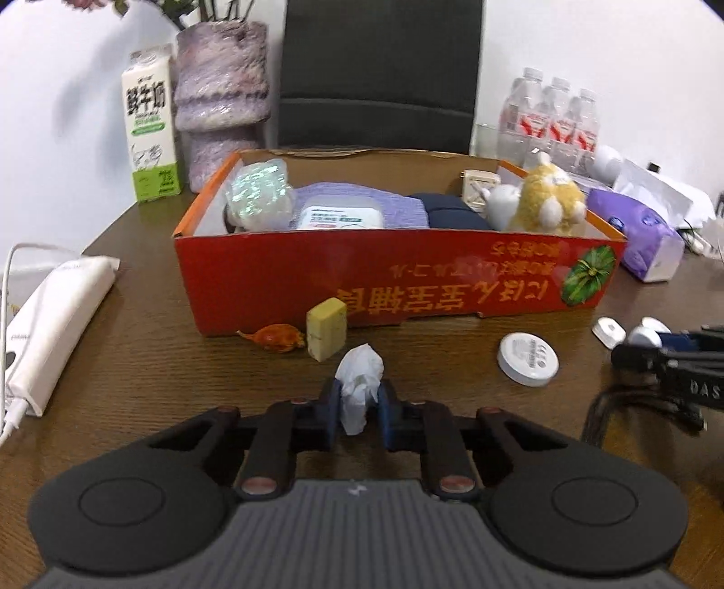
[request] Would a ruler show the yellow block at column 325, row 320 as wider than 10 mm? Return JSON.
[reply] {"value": true}
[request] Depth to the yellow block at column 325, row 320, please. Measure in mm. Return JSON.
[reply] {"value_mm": 175}
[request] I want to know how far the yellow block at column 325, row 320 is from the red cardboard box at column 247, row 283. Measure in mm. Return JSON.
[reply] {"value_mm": 48}
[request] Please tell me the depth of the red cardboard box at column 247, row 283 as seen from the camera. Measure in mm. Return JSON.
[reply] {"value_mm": 178}
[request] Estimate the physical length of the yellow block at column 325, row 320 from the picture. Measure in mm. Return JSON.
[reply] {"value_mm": 34}
